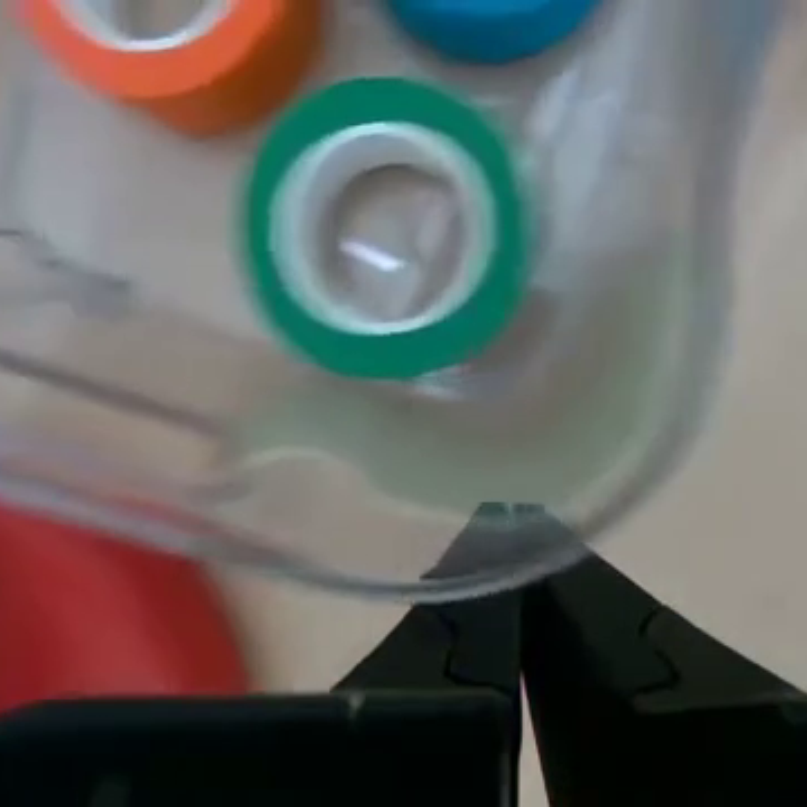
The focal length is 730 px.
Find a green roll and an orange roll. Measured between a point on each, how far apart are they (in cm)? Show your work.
Green roll: at (370, 124), depth: about 14.6 cm
Orange roll: at (205, 77), depth: about 14.8 cm
Offset in the image plane: about 3.6 cm
Depth offset = 14.8 - 14.6 = 0.2 cm
Distance = sqrt(offset in the image plane^2 + depth offset^2) = sqrt(3.6^2 + 0.2^2) = 3.6 cm
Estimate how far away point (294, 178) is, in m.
0.148
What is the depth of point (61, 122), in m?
0.183
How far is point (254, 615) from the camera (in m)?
0.190
